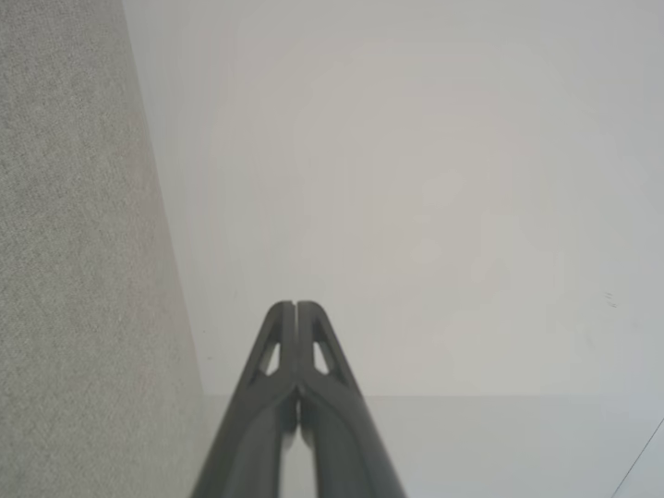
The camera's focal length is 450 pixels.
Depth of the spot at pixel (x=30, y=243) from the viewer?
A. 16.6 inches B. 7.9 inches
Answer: B. 7.9 inches
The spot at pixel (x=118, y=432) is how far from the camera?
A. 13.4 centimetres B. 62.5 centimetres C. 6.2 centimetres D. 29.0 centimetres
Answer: D. 29.0 centimetres
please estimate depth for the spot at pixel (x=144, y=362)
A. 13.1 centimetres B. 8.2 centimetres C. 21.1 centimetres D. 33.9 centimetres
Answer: D. 33.9 centimetres
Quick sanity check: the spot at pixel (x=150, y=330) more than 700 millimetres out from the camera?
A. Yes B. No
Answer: B. No
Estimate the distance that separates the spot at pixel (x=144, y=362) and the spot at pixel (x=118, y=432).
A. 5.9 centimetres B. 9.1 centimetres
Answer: A. 5.9 centimetres
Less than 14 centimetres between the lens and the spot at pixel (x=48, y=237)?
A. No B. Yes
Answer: A. No
